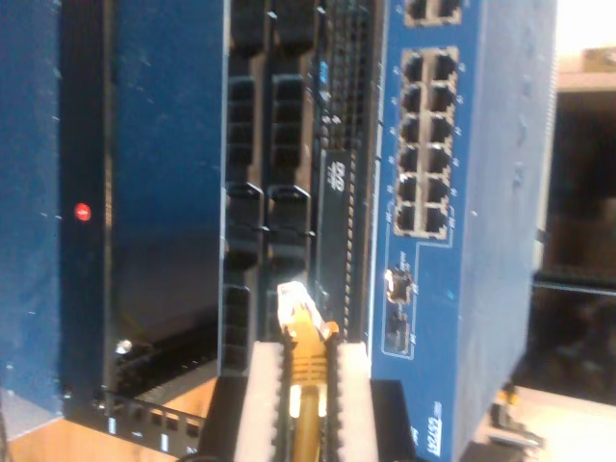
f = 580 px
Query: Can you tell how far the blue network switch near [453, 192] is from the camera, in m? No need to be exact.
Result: That's 0.27 meters.
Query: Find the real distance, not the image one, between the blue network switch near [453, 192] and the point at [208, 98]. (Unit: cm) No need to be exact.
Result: It's about 31 centimeters.
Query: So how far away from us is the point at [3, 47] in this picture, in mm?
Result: It's about 347 millimeters away.
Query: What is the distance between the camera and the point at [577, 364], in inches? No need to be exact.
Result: I'd say 98 inches.
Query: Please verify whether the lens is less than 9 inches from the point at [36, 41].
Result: nope
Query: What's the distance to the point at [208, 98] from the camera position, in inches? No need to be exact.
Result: Somewhere near 20 inches.
